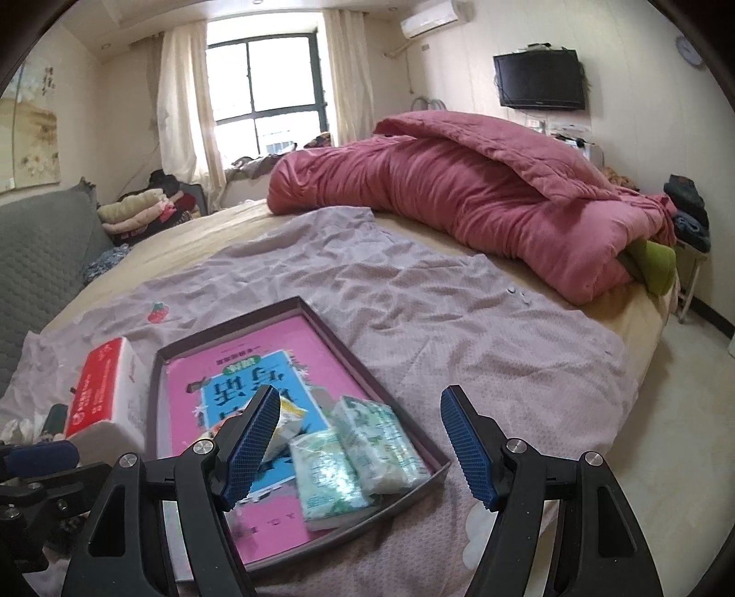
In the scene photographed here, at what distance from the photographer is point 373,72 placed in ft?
7.75

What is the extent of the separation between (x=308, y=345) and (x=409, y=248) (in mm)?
329

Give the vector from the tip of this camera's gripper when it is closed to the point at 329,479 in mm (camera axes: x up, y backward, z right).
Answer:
(-72, -34, -23)

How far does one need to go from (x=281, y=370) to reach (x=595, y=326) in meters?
0.40

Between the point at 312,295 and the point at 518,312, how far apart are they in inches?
12.07

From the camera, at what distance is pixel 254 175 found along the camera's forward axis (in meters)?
2.48

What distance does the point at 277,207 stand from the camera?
107.2cm

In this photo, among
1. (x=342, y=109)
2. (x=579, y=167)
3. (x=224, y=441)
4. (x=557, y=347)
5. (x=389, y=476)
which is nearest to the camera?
(x=224, y=441)

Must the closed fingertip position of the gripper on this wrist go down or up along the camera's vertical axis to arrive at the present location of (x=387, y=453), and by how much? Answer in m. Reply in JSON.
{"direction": "down", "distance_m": 0.051}

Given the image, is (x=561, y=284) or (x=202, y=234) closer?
(x=561, y=284)

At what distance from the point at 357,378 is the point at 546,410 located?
18.9 centimetres

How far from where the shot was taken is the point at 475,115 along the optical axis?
1.653ft

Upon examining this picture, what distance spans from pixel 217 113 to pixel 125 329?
3379 mm

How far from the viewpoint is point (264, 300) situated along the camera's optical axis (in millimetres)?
460

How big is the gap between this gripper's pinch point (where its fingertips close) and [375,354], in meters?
0.18

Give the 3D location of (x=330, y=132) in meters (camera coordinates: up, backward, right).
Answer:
(2.017, -2.673, -0.358)

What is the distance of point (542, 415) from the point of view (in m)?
0.21

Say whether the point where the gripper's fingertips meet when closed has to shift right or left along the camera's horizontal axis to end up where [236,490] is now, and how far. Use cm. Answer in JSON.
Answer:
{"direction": "left", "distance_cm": 3.8}

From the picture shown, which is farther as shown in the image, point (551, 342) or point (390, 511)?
point (551, 342)

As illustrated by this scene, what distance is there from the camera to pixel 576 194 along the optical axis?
0.978 feet

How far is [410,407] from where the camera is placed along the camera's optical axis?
0.783 feet

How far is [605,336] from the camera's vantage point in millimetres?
264

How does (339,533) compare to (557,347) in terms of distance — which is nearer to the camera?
(339,533)

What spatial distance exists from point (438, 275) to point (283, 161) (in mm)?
928

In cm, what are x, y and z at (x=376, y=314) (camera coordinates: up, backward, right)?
(0.0, -37.3, 1.9)

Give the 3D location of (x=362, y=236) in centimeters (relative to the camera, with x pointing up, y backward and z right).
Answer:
(18.6, -66.1, 0.0)

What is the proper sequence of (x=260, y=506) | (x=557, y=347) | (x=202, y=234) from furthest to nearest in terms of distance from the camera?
1. (x=202, y=234)
2. (x=557, y=347)
3. (x=260, y=506)
